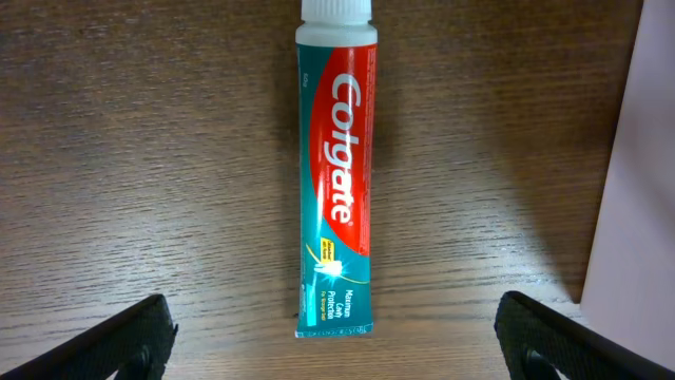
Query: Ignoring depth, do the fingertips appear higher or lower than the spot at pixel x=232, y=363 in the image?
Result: Higher
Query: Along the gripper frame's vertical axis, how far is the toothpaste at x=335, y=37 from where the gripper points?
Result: Up: 6.9 cm
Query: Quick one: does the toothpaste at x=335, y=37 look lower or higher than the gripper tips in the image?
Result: Higher
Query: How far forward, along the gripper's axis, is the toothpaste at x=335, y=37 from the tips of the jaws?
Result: Approximately 2.1 cm
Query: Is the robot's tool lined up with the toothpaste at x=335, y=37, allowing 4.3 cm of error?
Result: No
